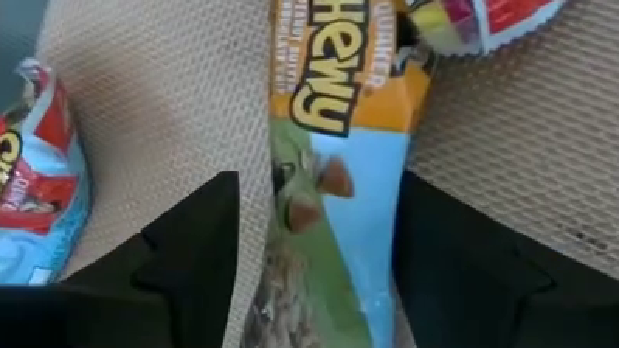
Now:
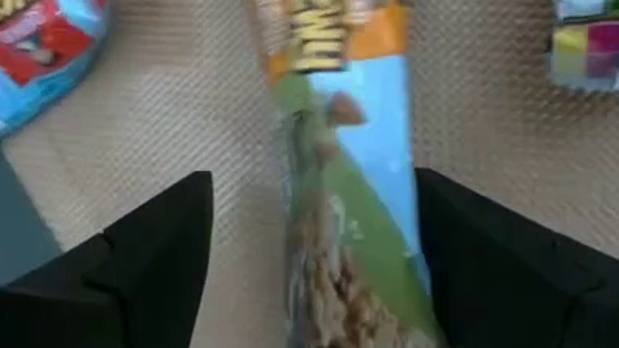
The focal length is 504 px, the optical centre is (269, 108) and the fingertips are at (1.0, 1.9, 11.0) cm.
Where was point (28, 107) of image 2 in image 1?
[61, 248]
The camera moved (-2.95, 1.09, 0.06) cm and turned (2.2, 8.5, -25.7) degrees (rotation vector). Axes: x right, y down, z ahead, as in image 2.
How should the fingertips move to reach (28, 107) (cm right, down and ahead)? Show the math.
Same point in image 1: (61, 248)
Lens distortion: small
With the camera's turn undone = (61, 248) rotated by (-2.2, -8.5, 25.7) degrees = (-83, 149)
Shift in x = -83 - 28 = -111 px
Pixels from centre = -83 - 269 = -352 px
Depth = (focal length × move right - pixels from centre × move ahead) / shift = (504 × (-2.95) - (-352) × 0.06) / (-111) = (-1486.8 - (-21.12)) / (-111) = -1465.68 / (-111) = 13.2 cm
Right of the camera = (x - centre x) × depth / focal length = (28 - 269) × 13.2 / 504 = -6.3 cm
Down from the camera = (y - centre y) × depth / focal length = (107 - 108) × 13.2 / 504 = 0.0 cm
From the fingertips = (right, down, depth) - fingertips = (-6.3, 0.0, 13.2) - (1.0, 1.9, 11.0) = (-7.3, -1.9, 2.2) cm
Between the fingers? no
